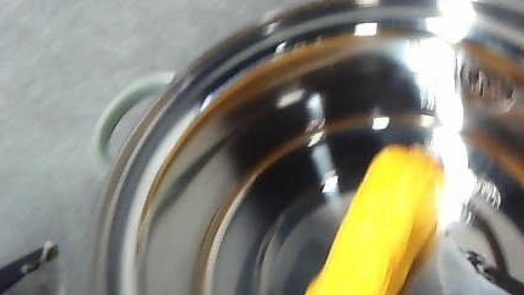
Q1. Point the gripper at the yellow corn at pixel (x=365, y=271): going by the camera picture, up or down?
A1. Down

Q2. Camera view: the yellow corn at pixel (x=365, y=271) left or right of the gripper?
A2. Right

